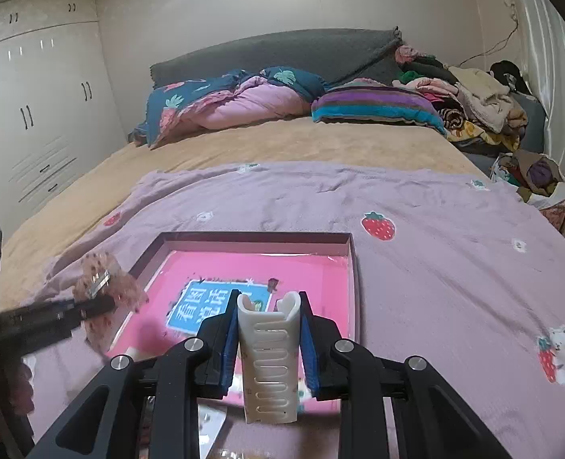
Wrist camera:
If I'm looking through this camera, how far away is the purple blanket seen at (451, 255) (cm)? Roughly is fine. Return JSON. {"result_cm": 29}
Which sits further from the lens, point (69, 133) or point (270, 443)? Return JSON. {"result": "point (69, 133)"}
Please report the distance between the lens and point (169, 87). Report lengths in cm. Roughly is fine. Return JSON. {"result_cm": 114}
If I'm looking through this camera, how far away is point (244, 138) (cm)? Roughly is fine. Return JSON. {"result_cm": 96}
